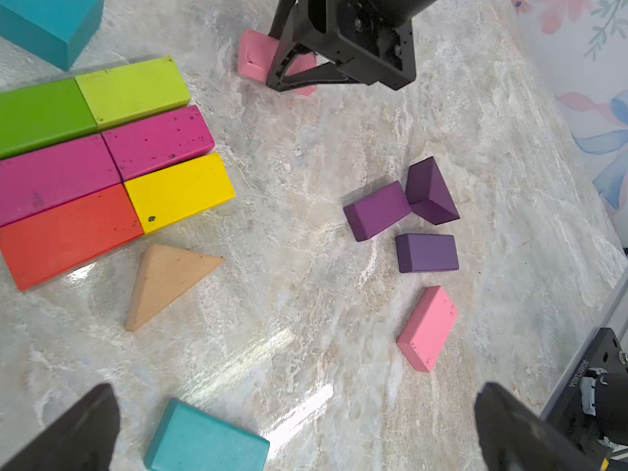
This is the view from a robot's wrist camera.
Prompt: Compute the displacement from the fingertips to the teal wedge seen at (49, 21) in the end-effector frame. [centimeters] Round it. Just the number. Positive means right and up and forward.
Response: -13, 7, 15

Prompt: distance gripper fingertips→the tan wedge seen at (166, 286)? [centimeters] Round it. Just the number.
Response: 12

